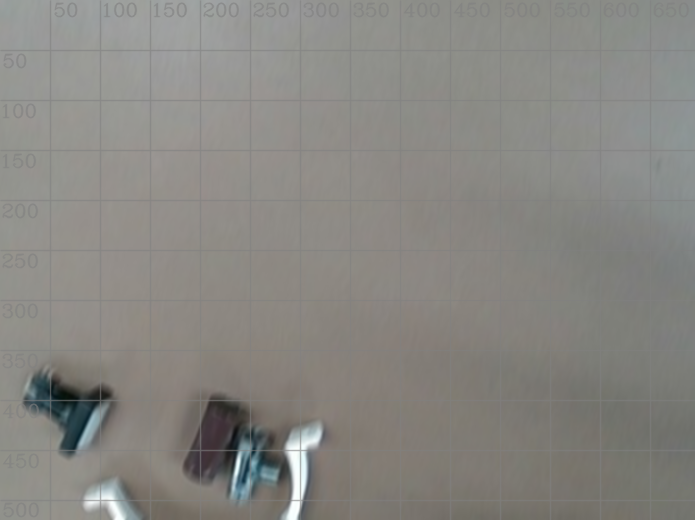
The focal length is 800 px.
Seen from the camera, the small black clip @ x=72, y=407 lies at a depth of 60.1 centimeters.
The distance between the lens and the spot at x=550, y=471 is 61.8 centimeters.
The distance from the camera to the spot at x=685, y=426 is 60.6 centimeters.
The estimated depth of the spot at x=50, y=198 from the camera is 58.5 centimeters.
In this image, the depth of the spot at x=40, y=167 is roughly 58.0 centimeters.
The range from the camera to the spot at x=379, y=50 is 55.4 centimeters.
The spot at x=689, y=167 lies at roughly 56.5 centimeters from the camera.
